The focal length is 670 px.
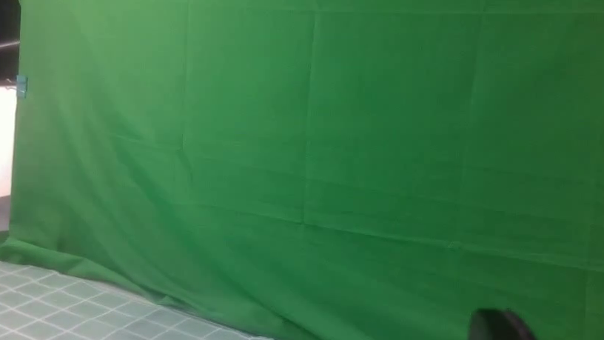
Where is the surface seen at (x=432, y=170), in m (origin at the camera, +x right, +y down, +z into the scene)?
(0.148, 0.001, 0.758)

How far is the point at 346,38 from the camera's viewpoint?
31.01 inches

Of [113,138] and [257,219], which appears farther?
[113,138]

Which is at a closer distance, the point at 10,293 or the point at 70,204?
the point at 10,293

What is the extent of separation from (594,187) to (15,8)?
3.038 feet

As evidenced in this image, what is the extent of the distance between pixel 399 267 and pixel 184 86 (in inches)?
14.50

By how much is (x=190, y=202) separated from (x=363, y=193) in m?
0.251

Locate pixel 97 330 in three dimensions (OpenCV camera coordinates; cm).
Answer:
(-25.3, 19.9, 83.7)

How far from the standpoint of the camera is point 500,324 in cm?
10.0

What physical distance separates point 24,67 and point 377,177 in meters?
0.579

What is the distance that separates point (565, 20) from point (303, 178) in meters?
0.345

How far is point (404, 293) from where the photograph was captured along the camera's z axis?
2.577ft

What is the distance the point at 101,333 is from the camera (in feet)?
2.720

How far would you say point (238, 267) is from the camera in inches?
34.75

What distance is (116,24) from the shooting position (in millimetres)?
937

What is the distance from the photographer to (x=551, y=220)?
707 millimetres

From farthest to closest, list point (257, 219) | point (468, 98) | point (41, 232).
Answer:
point (41, 232) → point (257, 219) → point (468, 98)

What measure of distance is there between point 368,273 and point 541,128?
261 mm

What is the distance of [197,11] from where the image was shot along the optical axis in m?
0.875

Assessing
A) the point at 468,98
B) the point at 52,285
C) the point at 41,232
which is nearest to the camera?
the point at 468,98

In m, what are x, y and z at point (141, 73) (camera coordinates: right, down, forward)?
(-0.218, -0.131, 0.924)

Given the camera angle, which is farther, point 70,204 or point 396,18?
point 70,204

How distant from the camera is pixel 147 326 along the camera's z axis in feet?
2.832
